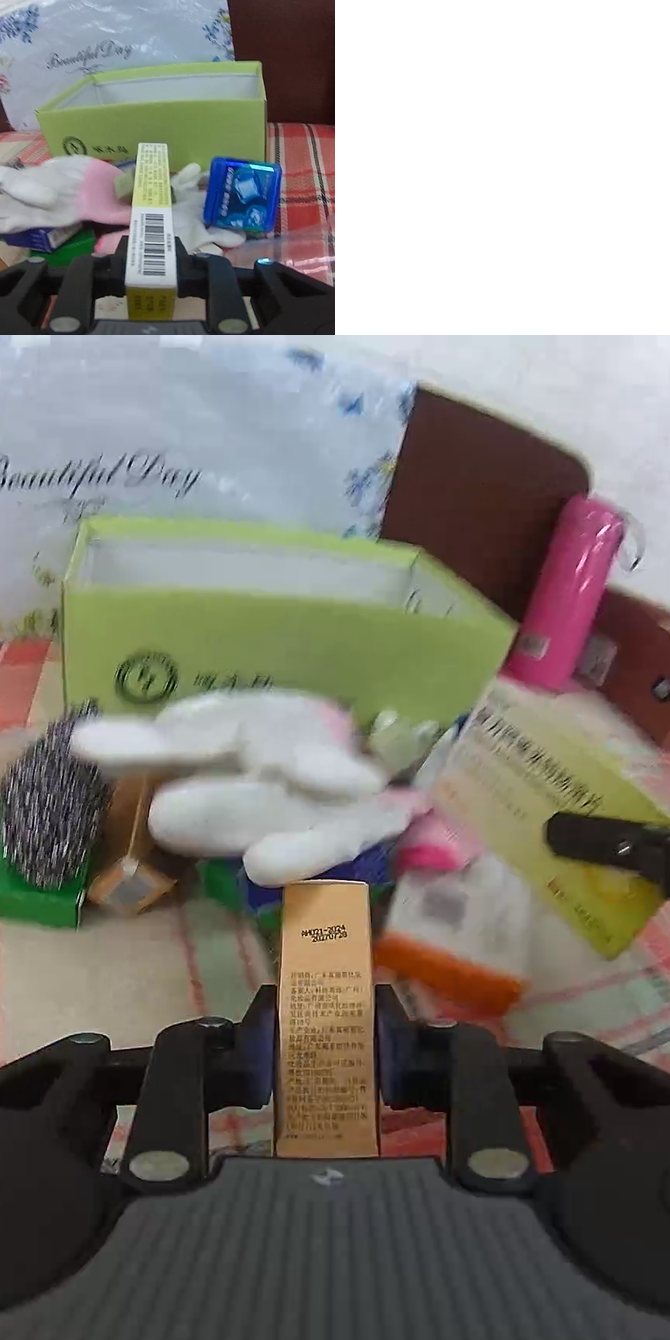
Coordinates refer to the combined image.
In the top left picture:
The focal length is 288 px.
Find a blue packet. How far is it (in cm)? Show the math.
Location: (242, 197)
Endpoints: (238, 230), (248, 161)
Apparent size = sqrt((248 - 238)^2 + (230 - 161)^2) = 70 px
Actual size ≈ 5.4 cm
Distance = focal length * actual size / apparent size = 288 * 5.4 / 70 = 22.2 cm
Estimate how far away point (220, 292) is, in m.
0.071
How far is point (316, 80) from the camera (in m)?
0.361
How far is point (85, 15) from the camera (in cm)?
41.9
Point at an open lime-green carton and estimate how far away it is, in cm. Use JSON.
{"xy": [159, 123], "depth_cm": 30.3}
